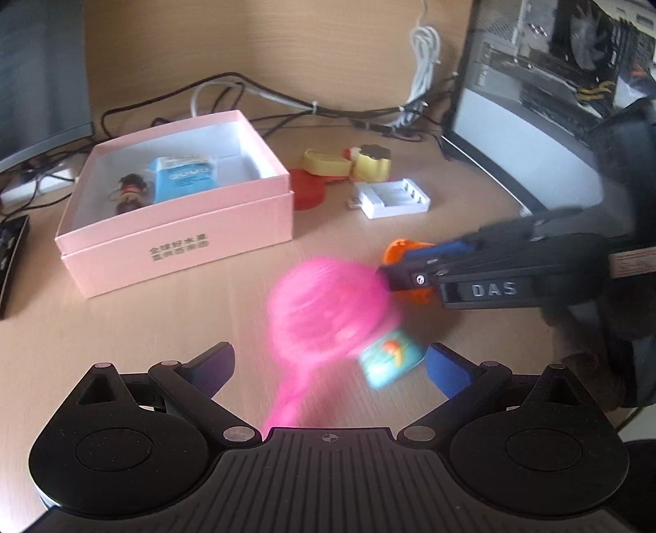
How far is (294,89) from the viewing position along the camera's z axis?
41.4cm

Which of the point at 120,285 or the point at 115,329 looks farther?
the point at 120,285

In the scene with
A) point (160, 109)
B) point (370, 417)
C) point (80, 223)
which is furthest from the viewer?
point (160, 109)

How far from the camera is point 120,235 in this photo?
0.18m

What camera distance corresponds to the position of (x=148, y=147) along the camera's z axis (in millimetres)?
300

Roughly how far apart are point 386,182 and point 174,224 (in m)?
0.23

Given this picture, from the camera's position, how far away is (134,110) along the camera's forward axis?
1.138 ft

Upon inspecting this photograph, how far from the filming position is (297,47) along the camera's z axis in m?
0.36

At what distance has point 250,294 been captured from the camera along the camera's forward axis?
0.23 meters

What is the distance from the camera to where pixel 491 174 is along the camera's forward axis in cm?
37.8

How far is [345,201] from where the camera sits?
322mm

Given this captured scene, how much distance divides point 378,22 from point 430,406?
507 mm

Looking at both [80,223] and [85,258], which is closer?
[85,258]

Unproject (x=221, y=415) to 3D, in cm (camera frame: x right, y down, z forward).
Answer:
(-2.7, 3.6, 6.7)

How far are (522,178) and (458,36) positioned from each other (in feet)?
0.98

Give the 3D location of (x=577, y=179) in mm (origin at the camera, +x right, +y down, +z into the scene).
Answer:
(285, -105, 254)

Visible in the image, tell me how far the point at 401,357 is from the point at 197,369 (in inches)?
4.61

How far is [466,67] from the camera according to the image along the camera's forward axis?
0.36 meters

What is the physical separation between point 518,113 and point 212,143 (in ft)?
1.34

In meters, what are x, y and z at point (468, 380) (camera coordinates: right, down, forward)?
(0.048, 0.038, 0.093)

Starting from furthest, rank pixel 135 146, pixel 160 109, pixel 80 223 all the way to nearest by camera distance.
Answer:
pixel 160 109, pixel 135 146, pixel 80 223

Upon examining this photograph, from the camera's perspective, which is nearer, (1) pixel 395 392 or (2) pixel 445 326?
(1) pixel 395 392

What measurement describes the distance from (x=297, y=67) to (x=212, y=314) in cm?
38.5
